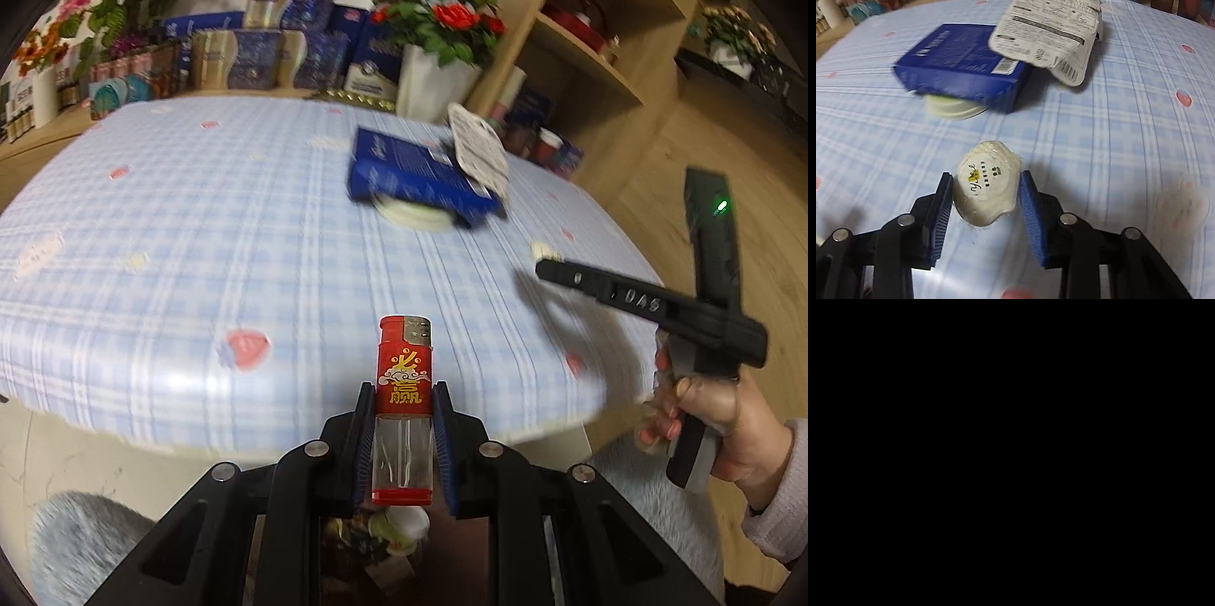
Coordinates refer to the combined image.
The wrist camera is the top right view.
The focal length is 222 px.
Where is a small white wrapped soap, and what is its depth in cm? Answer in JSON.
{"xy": [988, 185], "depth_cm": 11.3}
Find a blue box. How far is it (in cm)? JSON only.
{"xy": [961, 67], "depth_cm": 21.2}
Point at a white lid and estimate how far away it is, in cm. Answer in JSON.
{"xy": [954, 110], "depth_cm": 22.1}
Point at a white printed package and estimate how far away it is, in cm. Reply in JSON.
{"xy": [1050, 31], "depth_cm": 21.6}
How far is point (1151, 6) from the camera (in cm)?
41.3
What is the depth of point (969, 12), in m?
0.424
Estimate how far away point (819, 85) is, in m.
0.379
